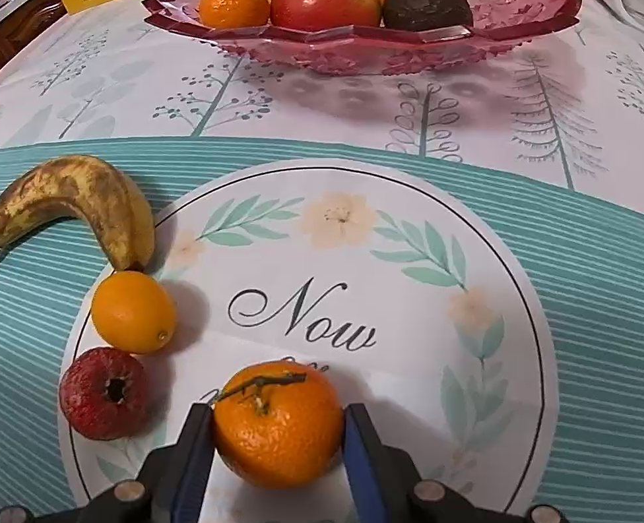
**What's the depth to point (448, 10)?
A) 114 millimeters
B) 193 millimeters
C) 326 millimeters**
B

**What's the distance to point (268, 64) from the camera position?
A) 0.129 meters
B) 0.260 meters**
B

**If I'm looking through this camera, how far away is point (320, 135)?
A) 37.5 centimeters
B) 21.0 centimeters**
B

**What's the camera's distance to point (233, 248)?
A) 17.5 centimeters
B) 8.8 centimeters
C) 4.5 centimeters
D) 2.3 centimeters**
A

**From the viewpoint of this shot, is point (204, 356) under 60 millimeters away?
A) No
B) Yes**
A

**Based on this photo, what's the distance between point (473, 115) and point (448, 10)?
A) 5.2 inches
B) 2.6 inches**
B

